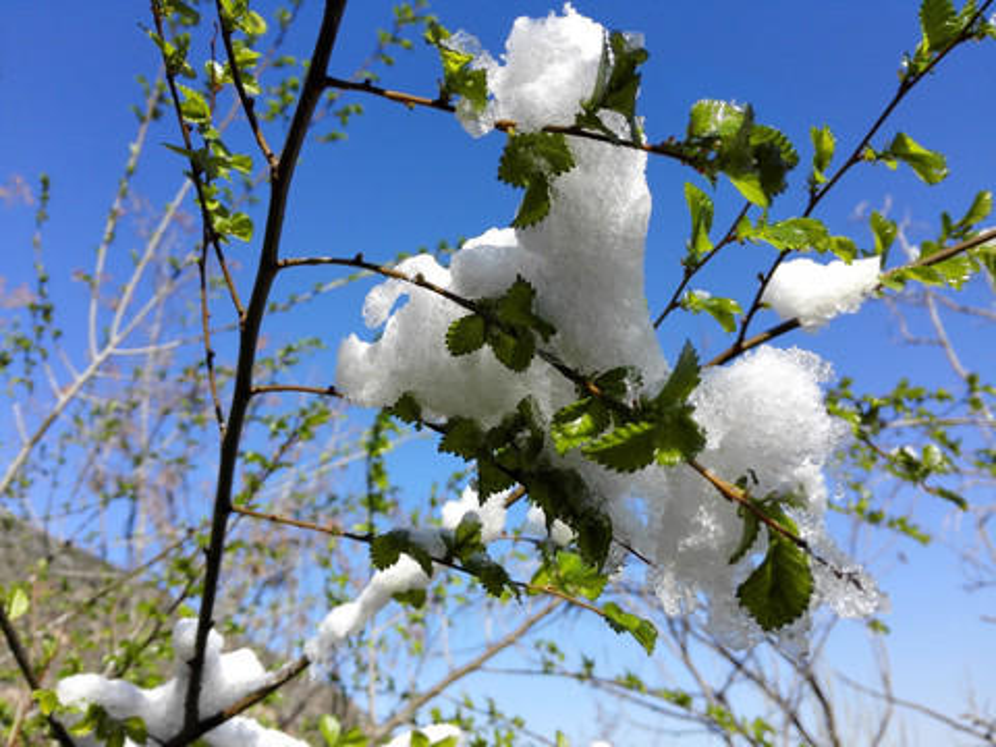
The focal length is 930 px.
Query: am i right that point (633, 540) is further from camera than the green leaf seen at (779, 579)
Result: Yes.
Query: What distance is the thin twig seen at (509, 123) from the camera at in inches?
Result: 14 in.
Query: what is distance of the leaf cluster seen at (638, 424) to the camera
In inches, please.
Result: 12 in.
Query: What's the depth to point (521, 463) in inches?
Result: 15 in.
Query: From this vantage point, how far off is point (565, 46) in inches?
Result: 15 in.
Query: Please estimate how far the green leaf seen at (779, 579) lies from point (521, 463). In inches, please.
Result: 4 in.
